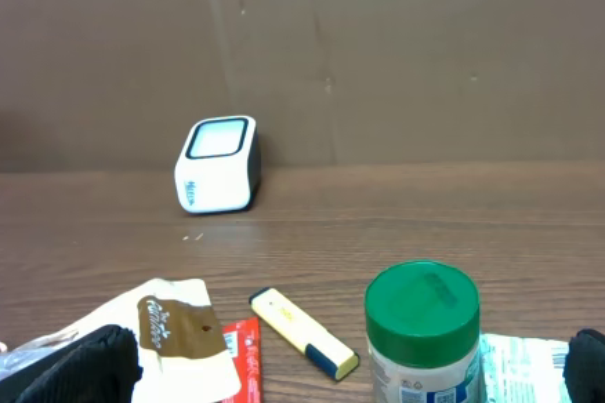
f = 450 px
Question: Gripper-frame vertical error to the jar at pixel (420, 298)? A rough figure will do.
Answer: Down 0.09 m.

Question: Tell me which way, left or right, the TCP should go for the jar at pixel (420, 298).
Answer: Right.

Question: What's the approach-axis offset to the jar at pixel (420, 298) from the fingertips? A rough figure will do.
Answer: Approximately 0.13 m.

